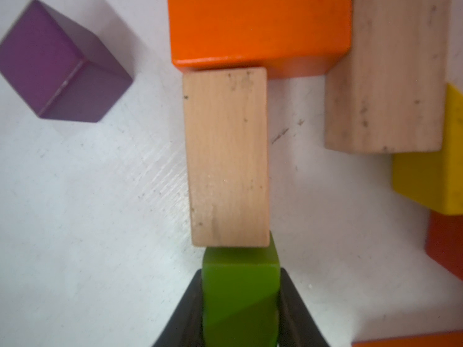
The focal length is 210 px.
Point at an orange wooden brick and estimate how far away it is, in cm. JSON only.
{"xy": [258, 21], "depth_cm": 6.8}
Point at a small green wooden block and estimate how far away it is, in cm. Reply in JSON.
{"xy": [240, 301], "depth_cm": 7.6}
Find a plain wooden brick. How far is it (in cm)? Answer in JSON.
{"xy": [227, 156], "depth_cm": 7.4}
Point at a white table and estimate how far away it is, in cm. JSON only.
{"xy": [68, 218], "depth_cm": 11.3}
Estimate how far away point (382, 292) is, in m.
0.105
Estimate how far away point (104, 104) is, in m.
0.098
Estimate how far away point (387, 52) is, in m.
0.066
